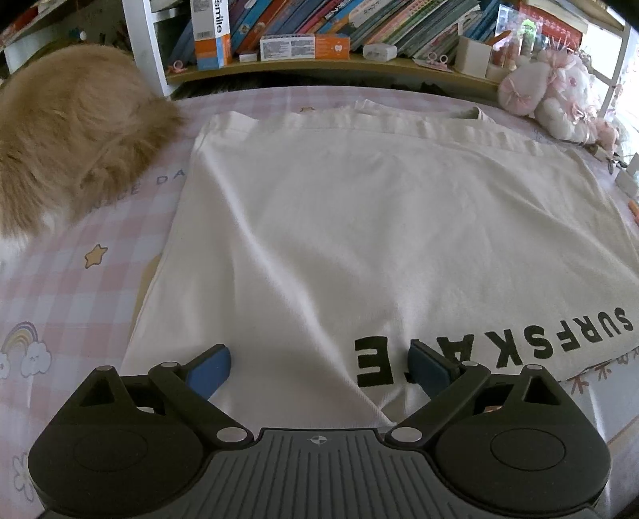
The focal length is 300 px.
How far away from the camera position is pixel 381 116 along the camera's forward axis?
1.009ft

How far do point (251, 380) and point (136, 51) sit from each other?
20.30 inches

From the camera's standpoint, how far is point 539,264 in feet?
0.643

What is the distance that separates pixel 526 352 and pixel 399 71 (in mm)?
465

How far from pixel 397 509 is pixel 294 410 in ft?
0.337

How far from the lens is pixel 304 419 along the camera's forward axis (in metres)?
0.132

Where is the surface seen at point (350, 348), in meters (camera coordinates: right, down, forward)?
(0.016, 0.039, 0.154)

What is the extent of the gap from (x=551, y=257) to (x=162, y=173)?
0.379 m

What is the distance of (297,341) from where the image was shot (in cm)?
15.3

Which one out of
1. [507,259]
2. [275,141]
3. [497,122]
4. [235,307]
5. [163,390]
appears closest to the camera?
[163,390]

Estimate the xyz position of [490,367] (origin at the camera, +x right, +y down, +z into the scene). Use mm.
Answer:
(99, 55, 149)

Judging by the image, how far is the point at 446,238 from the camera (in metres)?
0.208

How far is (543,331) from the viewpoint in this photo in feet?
0.528

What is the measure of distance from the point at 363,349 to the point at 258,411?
0.063m

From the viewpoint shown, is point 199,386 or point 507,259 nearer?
point 199,386

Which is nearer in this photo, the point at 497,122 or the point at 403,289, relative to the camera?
the point at 403,289

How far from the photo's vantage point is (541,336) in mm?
159

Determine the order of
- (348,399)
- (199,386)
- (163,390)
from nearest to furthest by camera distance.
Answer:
1. (163,390)
2. (199,386)
3. (348,399)

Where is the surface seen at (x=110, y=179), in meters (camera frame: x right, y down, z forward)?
(-0.216, -0.097, 0.241)

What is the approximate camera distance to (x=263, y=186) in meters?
0.232

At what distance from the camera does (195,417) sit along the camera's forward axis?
6.5cm

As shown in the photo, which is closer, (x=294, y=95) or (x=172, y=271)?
(x=172, y=271)

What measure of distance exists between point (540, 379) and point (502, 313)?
11.1 cm
